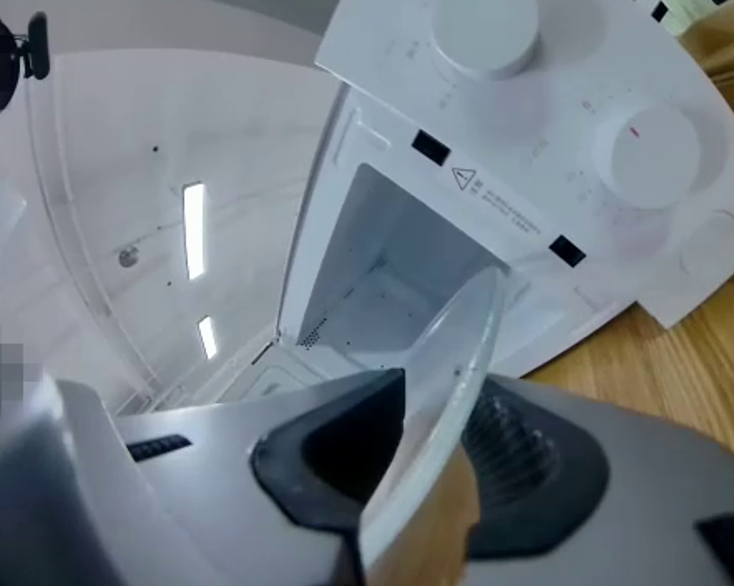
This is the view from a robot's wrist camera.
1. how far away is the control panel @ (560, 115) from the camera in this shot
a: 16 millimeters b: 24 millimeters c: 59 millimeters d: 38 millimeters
c
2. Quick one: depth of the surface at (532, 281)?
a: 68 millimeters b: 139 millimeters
b
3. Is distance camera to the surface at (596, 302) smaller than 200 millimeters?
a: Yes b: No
a
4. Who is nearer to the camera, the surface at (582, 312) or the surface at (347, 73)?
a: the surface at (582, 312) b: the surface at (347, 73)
b
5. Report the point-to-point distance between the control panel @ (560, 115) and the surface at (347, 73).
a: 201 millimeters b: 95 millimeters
b
